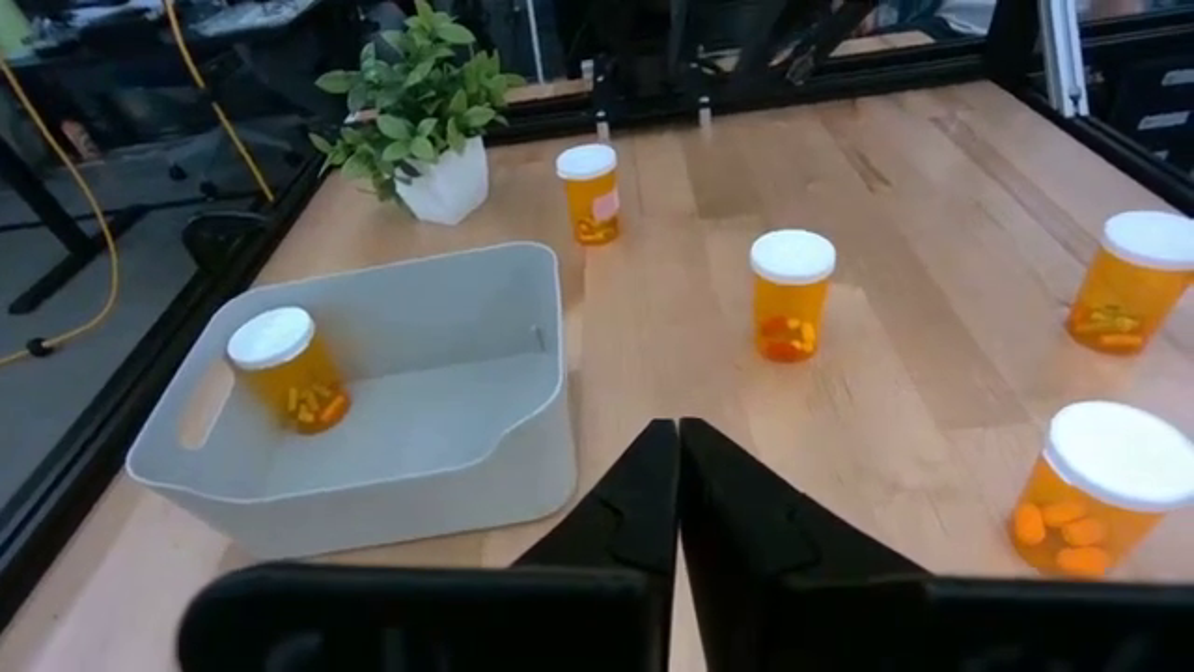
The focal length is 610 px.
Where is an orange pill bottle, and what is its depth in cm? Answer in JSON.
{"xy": [280, 355], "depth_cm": 32.5}
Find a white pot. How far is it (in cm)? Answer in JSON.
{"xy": [444, 193], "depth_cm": 49.7}
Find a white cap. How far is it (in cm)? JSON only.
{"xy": [1122, 454], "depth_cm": 21.5}
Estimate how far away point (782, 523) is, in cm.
6.7
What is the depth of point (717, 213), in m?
0.490
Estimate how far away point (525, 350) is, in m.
0.386
